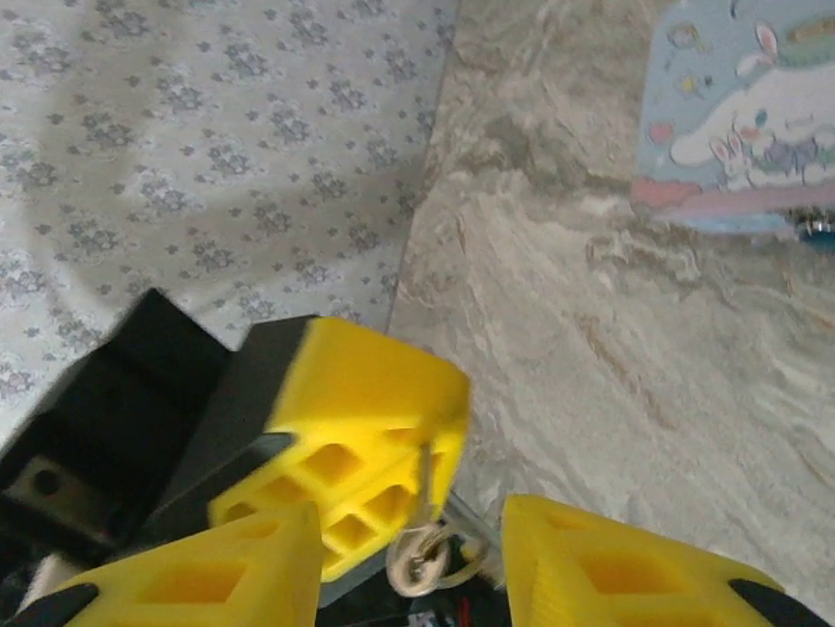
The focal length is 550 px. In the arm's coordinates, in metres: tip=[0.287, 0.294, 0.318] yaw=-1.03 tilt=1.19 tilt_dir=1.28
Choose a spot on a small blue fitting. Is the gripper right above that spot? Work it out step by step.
Small blue fitting: at (824, 231)
Going straight down, the gripper lands: right of the image
Offset right in the image ≈ -0.021 m
Offset up in the image ≈ 0.128 m
Image right, in the arm's axes = (cos(yaw), sin(yaw)) = (cos(-1.03), sin(-1.03)) = (0.515, -0.857)
Image up, in the arm's axes = (-sin(yaw), cos(yaw)) = (0.857, 0.515)
Move = offset right × image right + offset up × image up = -0.021 × (0.515, -0.857) + 0.128 × (0.857, 0.515) = (0.099, 0.084) m
Goal = tip + move = (0.287, 0.294) + (0.099, 0.084) = (0.386, 0.378) m
Length of the move = √(0.099² + 0.084²) = 0.130 m
Lined up (within 0.02 m)? 0.130 ≥ 0.02, so no
